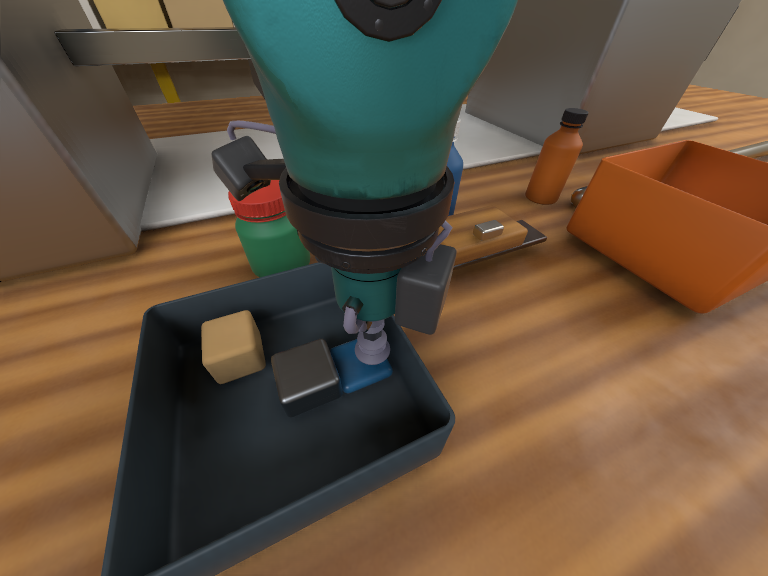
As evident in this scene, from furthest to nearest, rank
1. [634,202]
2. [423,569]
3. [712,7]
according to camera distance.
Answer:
[712,7], [634,202], [423,569]

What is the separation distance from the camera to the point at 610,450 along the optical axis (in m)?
0.203

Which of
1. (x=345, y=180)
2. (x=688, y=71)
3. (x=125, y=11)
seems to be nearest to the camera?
(x=345, y=180)

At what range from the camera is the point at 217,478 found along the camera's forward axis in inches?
6.92

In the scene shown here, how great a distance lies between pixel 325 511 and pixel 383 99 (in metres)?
0.186

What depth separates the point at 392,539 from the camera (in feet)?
0.552

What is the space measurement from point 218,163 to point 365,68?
0.394ft

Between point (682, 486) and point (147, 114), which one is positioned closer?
point (682, 486)

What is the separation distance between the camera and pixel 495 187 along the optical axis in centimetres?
48.8

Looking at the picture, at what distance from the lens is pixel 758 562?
0.163 m

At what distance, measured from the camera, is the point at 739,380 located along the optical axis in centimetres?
24.3

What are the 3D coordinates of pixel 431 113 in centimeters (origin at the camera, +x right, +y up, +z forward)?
(1.3, 4.7, 7.9)

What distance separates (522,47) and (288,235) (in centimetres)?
62.6

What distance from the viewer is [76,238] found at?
0.310m

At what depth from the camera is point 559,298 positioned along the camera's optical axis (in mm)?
307

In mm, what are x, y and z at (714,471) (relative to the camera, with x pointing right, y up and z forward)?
(219, -122, 195)

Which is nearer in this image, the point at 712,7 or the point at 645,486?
the point at 645,486

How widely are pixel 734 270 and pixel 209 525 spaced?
42.1 centimetres

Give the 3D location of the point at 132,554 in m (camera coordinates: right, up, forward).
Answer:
(-0.109, -0.115, 0.127)

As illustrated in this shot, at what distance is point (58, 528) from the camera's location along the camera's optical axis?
0.170 m

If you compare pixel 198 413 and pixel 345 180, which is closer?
pixel 345 180

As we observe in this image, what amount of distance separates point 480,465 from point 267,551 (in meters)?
0.136

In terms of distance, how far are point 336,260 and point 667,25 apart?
2.373 feet
